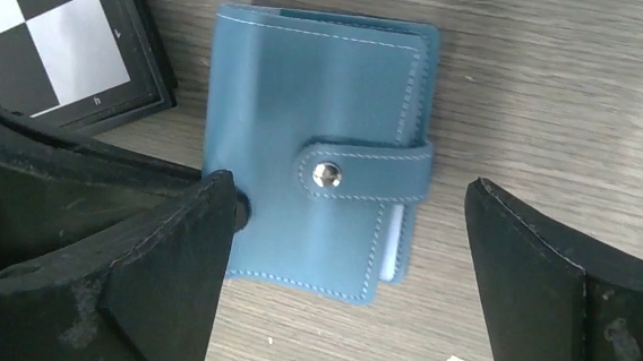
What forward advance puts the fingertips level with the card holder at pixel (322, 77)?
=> About 1.4 in, forward only.
